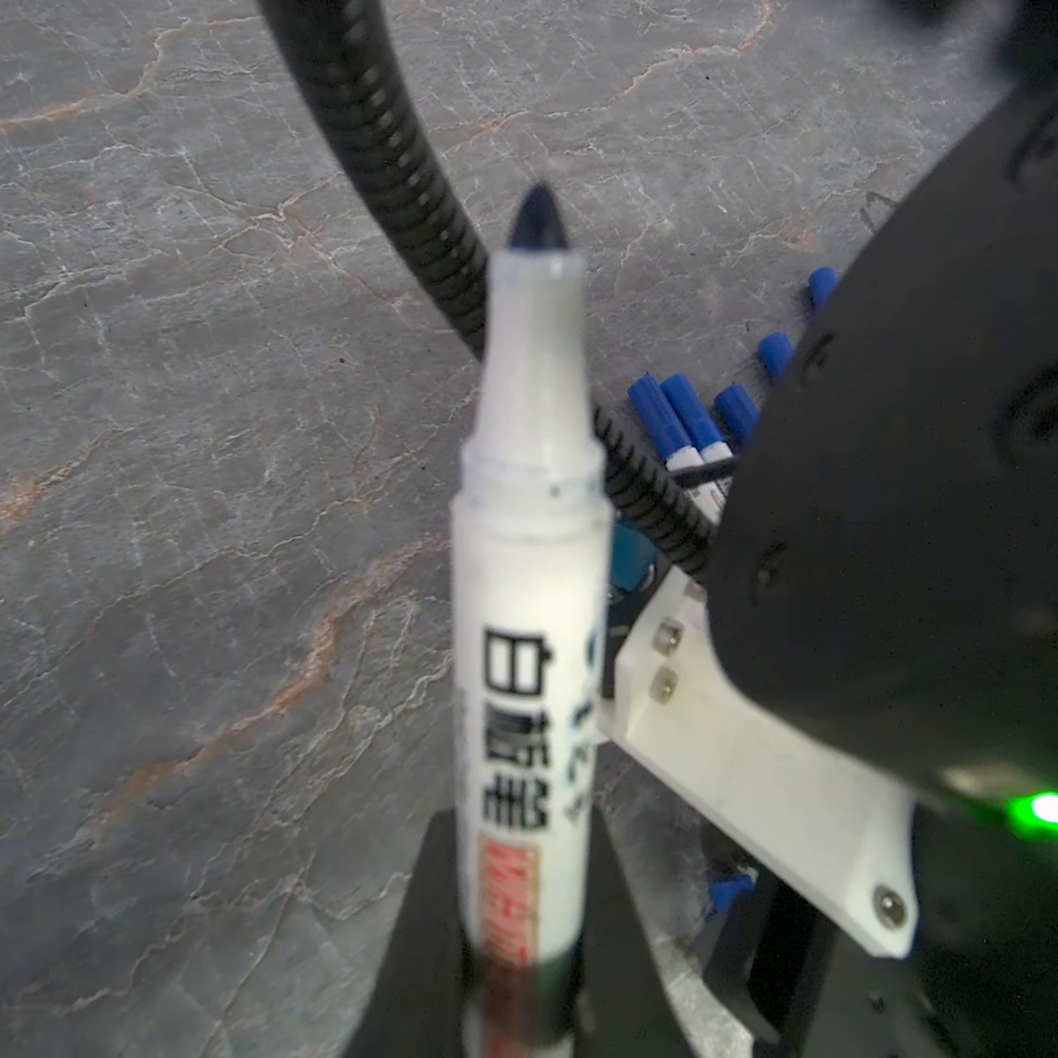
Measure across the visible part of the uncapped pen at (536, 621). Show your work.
Real span ≈ 1.3 cm
Opposite edges: (453, 621), (605, 621)
Span in the image = 605 − 453 = 152 px
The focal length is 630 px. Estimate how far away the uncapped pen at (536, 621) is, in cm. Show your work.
Depth = focal length × real span ÷ span in the image = 630 × 1.3 ÷ 152 = 5.4 cm
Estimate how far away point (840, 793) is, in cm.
11.8
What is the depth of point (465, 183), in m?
0.312
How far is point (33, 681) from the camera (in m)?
0.192
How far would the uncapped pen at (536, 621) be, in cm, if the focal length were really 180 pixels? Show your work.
Depth = focal length × real span ÷ span in the image = 180 × 1.3 ÷ 152 = 1.5 cm
